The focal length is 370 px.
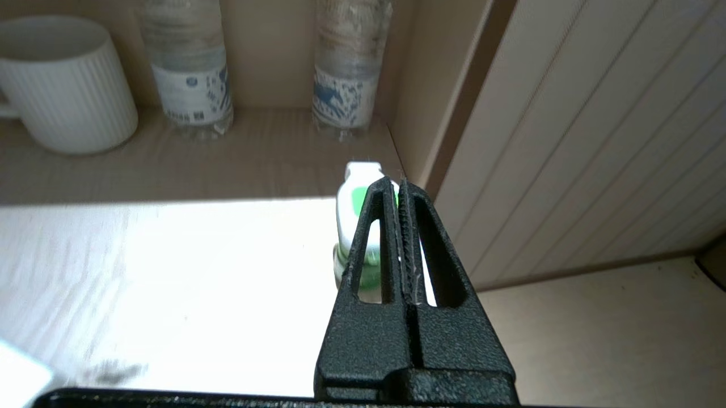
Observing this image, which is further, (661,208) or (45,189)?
(661,208)

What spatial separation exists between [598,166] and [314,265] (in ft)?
2.53

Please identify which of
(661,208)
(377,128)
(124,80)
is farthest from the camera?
(661,208)

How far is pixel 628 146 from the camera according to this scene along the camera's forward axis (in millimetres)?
779

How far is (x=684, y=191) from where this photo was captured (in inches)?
39.23

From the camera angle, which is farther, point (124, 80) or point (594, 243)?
point (594, 243)

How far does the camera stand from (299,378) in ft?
0.80

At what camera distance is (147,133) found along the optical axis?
390mm

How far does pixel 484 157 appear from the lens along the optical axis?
0.70 m

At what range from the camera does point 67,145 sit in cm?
34.3

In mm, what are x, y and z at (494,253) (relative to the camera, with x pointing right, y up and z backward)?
(364, -135, -1023)

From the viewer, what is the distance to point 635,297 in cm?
131.9

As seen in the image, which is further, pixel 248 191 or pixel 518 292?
pixel 518 292

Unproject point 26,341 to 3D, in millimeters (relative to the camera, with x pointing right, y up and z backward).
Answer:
(-219, -89, -236)

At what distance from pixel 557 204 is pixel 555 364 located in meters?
0.55

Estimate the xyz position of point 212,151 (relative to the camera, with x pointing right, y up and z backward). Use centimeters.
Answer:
(-16.0, 5.7, -38.6)

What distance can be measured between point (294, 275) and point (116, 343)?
12.7 cm

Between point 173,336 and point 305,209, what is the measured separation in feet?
0.49

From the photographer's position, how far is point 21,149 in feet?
1.15

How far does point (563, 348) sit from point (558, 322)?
0.09 metres

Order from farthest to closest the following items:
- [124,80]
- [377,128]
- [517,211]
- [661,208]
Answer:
[661,208] > [517,211] > [377,128] > [124,80]

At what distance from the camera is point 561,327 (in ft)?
3.95

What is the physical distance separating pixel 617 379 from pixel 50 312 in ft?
4.57
